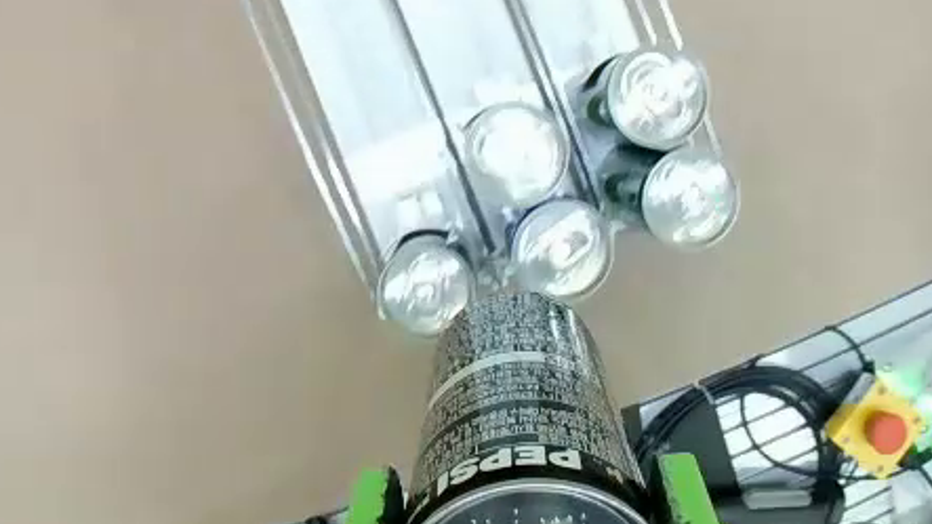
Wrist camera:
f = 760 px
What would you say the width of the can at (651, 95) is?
My estimate is 2.2 in.
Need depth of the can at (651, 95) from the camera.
Depth: 14.2 in.
